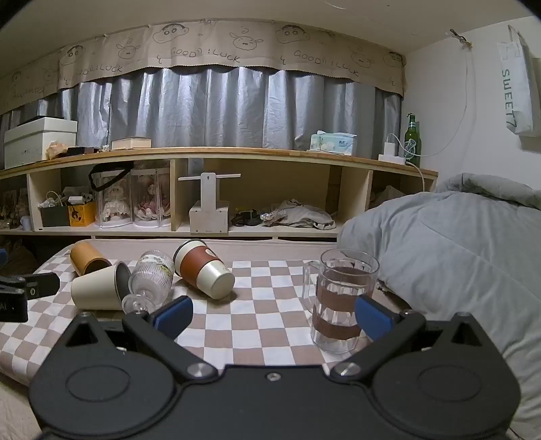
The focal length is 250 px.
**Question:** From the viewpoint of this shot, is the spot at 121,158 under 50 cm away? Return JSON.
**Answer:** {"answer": false}

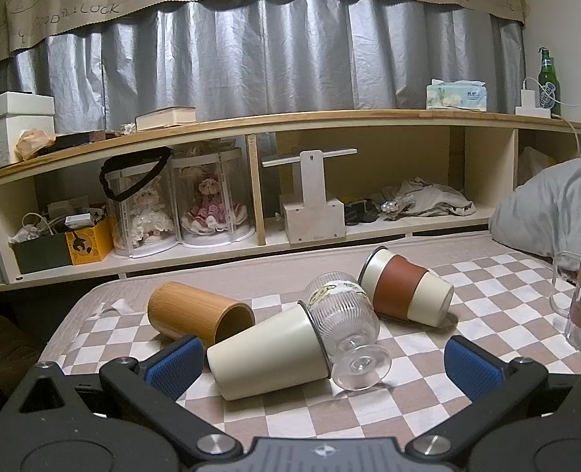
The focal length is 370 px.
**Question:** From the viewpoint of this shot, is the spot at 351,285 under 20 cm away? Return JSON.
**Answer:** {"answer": false}

